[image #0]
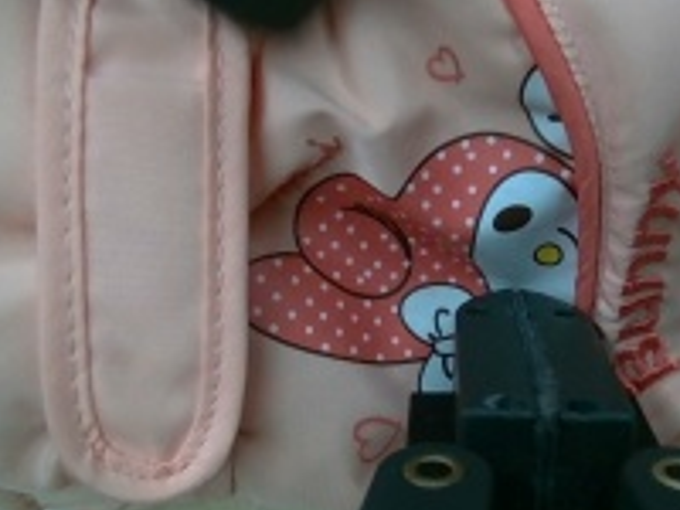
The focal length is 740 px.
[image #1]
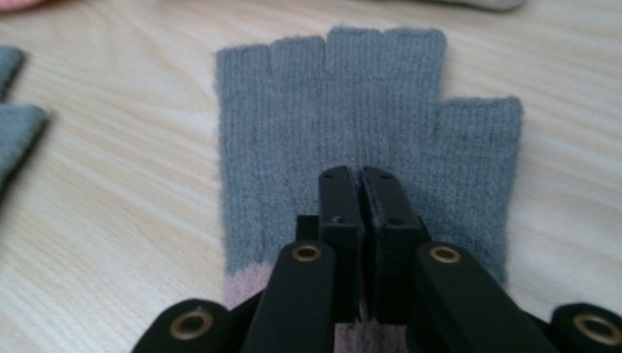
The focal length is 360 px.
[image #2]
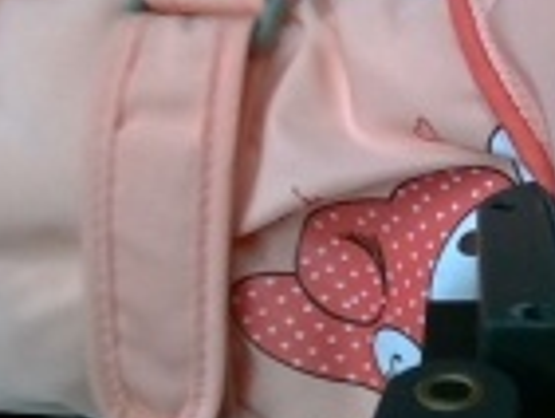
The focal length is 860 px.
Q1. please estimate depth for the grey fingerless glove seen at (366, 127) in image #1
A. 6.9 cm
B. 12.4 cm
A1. B

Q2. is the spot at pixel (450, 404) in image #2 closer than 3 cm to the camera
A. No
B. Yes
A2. A

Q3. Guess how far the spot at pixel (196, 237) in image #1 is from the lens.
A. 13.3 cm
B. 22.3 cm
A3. A

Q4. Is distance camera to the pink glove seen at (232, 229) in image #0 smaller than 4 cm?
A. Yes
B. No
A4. B

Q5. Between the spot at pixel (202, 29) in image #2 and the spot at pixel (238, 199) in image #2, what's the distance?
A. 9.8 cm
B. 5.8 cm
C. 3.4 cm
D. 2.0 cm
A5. C

